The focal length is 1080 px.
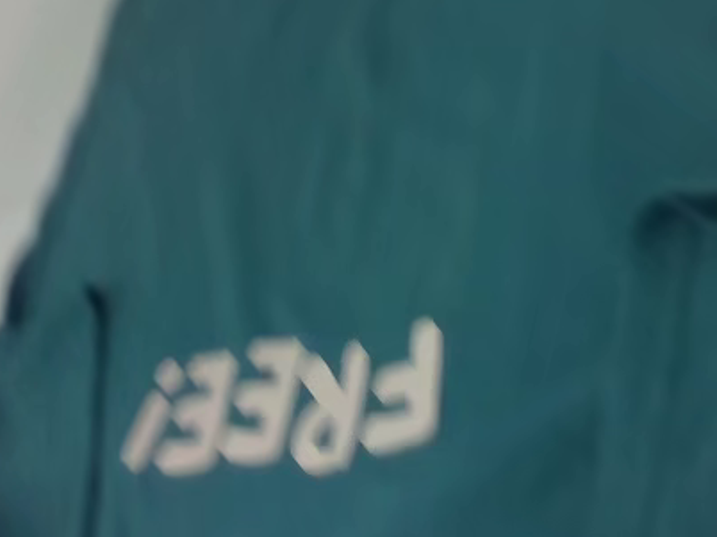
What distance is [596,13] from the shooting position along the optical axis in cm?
42.8

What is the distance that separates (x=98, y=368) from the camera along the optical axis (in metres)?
0.544

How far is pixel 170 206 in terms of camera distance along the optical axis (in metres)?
0.578

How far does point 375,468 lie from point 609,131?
0.149 meters

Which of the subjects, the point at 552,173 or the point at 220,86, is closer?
the point at 552,173

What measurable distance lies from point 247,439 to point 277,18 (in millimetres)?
262

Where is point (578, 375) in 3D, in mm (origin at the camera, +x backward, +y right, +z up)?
(-349, 71, -35)

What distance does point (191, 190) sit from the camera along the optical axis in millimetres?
572

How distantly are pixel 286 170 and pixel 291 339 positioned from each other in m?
0.102

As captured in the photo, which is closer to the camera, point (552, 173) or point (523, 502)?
point (523, 502)

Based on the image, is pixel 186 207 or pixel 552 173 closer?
pixel 552 173

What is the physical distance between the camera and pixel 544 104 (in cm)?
42.2

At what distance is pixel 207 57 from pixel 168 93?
3.3cm

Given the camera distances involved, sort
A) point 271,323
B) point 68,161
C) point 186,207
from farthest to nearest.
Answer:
point 68,161 → point 186,207 → point 271,323

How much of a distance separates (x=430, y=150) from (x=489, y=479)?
15.7 cm

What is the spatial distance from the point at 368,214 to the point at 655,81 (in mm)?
135

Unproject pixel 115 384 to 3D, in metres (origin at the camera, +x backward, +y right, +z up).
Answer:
(-0.528, -0.118, -0.056)

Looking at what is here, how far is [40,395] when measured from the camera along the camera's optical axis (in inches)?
22.26

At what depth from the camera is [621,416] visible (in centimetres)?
33.0

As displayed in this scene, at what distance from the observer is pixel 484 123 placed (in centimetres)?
44.1

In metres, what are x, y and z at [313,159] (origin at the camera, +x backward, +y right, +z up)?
(-0.512, -0.022, 0.052)

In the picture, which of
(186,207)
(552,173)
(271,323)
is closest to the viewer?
(552,173)

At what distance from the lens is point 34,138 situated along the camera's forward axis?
752 mm
